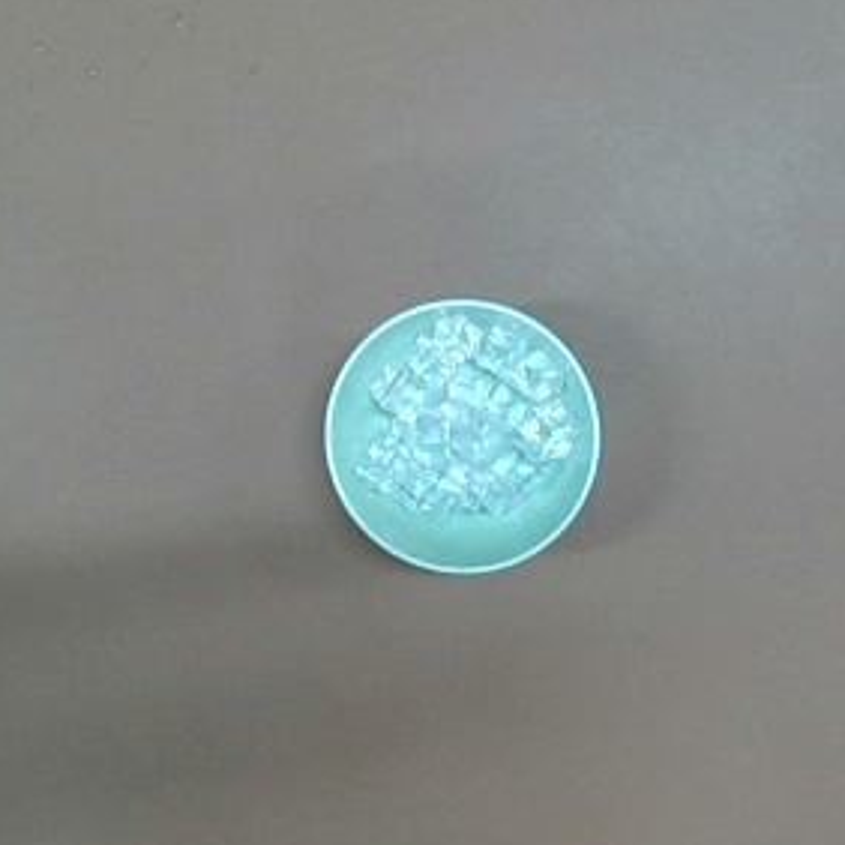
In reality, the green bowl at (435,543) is 0.137 m wide.
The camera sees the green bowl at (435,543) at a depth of 0.596 m.
